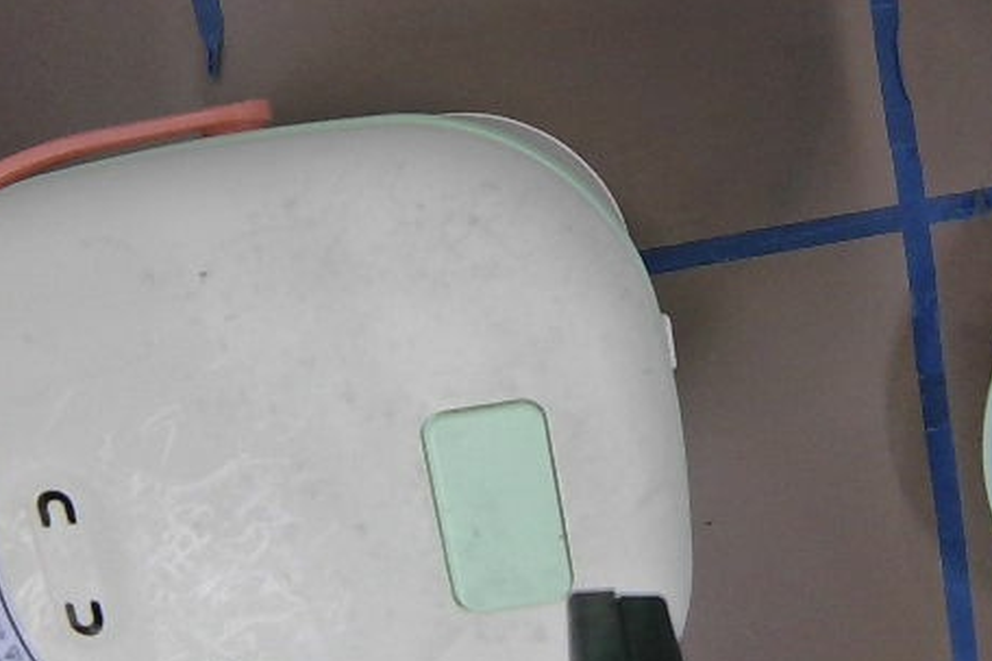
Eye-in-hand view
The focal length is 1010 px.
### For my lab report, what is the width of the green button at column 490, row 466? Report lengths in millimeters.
25mm.

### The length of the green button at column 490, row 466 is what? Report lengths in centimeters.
4.4cm.

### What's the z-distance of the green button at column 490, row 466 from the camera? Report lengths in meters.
0.209m.

